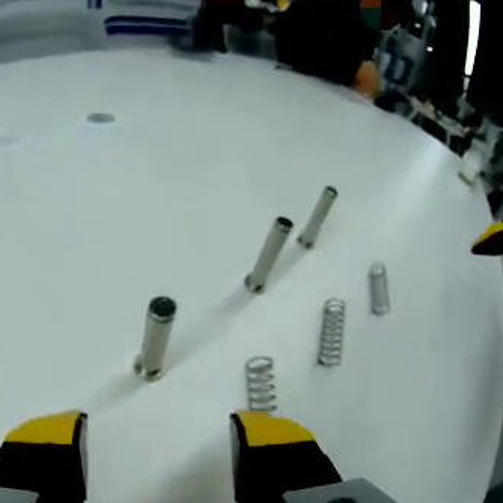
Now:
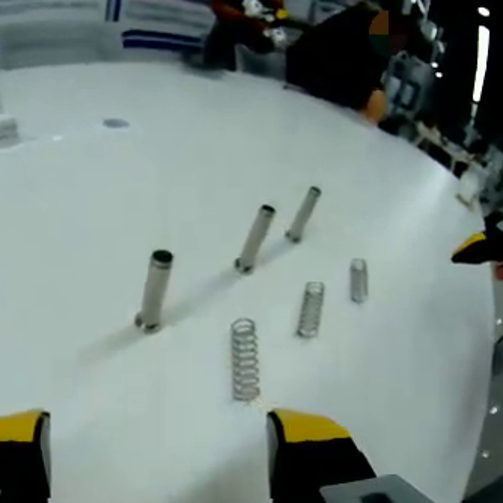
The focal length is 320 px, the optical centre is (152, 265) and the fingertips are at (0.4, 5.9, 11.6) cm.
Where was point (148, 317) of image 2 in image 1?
[149, 363]
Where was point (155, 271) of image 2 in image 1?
[155, 324]
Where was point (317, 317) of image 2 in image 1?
[338, 341]
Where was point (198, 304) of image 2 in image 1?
[206, 335]
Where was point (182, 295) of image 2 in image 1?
[189, 327]
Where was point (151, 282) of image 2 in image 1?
[150, 332]
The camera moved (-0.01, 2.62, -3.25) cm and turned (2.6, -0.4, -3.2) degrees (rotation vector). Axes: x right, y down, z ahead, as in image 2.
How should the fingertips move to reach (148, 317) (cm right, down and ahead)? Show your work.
In image 1: (149, 363)
Lens distortion: small
With the camera's turn undone = (149, 363) rotated by (-2.6, 0.4, 3.2) degrees = (145, 379)
Parallax in y = 379 - 317 = 62 px
Pixels from centre = 379 - 265 = 114 px
Depth = (focal length · move down - pixels from centre · move ahead) / parallax = (320 · 2.62 - 114 · (-3.25)) / 62 = (838.4 - (-370.5)) / 62 = 1208.9 / 62 = 19.5 cm
Right of the camera = (x - centre x) · depth / focal length = (148 - 152) · 19.5 / 320 = -0.2 cm
Down from the camera = (y - centre y) · depth / focal length = (317 - 265) · 19.5 / 320 = 3.2 cm
From the fingertips = (right, down, depth) - fingertips = (-0.2, 3.2, 19.5) - (0.4, 5.9, 11.6) = (-0.6, -2.7, 7.9) cm
Between the fingers? no
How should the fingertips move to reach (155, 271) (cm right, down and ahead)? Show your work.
In image 1: (155, 324)
Lens distortion: small
With the camera's turn undone = (155, 324) rotated by (-2.6, 0.4, 3.2) degrees = (154, 339)
Parallax in y = 339 - 271 = 68 px
Pixels from centre = 339 - 265 = 74 px
Depth = (focal length · move down - pixels from centre · move ahead) / parallax = (320 · 2.62 - 74 · (-3.25)) / 68 = (838.4 - (-240.5)) / 68 = 1078.9 / 68 = 15.9 cm
Right of the camera = (x - centre x) · depth / focal length = (155 - 152) · 15.9 / 320 = 0.1 cm
Down from the camera = (y - centre y) · depth / focal length = (271 - 265) · 15.9 / 320 = 0.3 cm
From the fingertips = (right, down, depth) - fingertips = (0.1, 0.3, 15.9) - (0.4, 5.9, 11.6) = (-0.3, -5.6, 4.3) cm
Between the fingers? no
